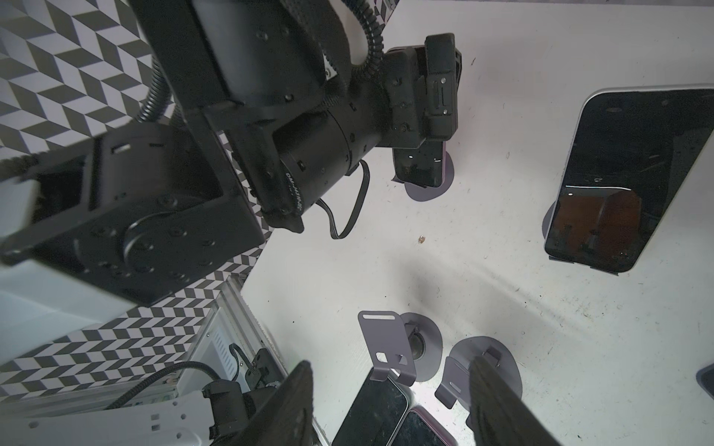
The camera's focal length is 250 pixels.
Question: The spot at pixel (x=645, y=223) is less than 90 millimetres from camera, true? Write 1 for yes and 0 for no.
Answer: 0

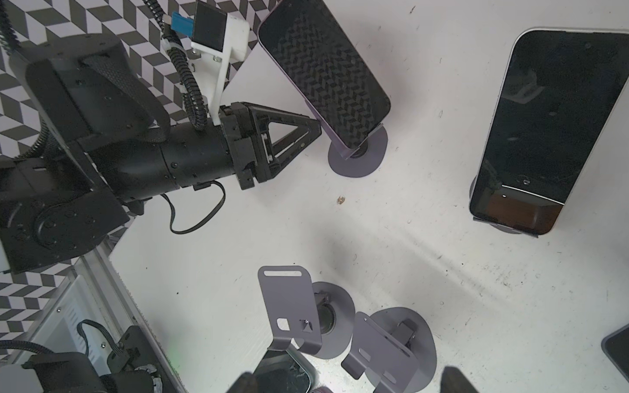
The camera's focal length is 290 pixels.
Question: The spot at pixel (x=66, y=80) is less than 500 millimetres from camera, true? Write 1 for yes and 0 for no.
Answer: 1

